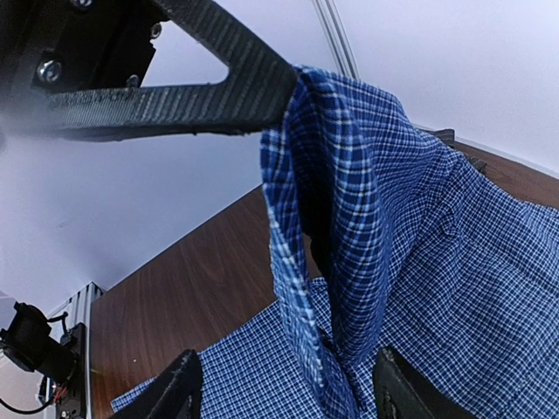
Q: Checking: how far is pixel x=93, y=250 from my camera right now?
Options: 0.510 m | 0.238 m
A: 0.510 m
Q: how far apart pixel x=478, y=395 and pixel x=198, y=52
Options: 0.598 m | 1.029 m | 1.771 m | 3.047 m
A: 0.598 m
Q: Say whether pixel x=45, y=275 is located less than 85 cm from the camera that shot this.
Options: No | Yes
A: Yes
